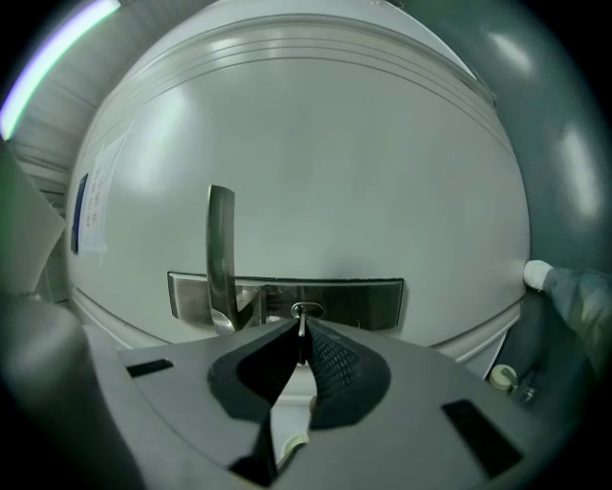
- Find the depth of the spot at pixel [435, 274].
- 179 mm
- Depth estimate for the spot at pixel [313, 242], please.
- 171 mm
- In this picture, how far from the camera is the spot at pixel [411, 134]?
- 175 mm
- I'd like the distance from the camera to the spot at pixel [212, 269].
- 101 mm
